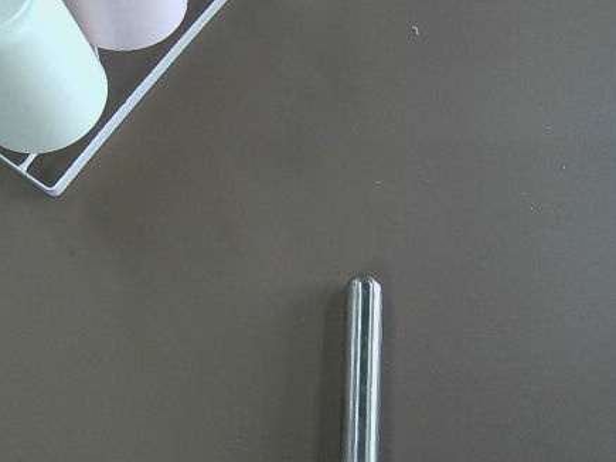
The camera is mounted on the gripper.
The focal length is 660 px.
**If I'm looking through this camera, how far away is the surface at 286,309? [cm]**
44 centimeters

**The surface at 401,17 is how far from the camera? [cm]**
51 centimeters

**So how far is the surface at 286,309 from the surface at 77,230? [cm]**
15 centimeters

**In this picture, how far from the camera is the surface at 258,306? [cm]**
43 centimeters

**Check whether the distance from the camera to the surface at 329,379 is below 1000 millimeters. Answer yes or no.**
Yes

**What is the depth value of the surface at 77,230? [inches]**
17 inches

